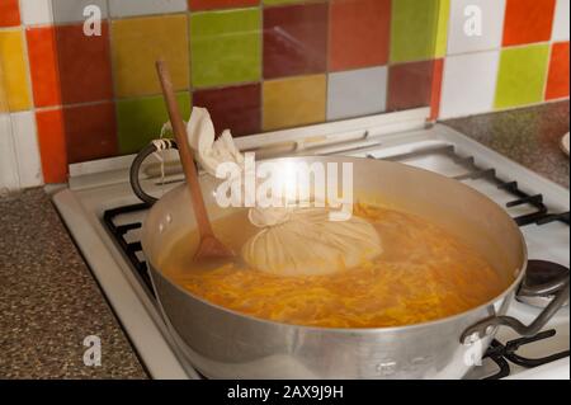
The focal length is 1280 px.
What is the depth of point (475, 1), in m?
1.905
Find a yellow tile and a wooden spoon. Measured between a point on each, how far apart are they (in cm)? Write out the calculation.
Yellow tile: pixel (147, 51), depth ≈ 167.2 cm
Wooden spoon: pixel (192, 175), depth ≈ 150.9 cm
Gap in the image plane ≈ 18.0 cm
Depth gap = 167.2 − 150.9 = 16.3 cm
Distance = √(gap in the image plane² + depth gap²) = √(18.0² + 16.3²) = 24.3 cm
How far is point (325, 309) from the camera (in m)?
1.394
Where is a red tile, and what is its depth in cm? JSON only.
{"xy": [84, 65], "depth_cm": 166.7}
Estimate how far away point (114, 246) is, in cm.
157.0
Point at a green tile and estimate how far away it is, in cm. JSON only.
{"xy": [226, 47], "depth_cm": 171.0}
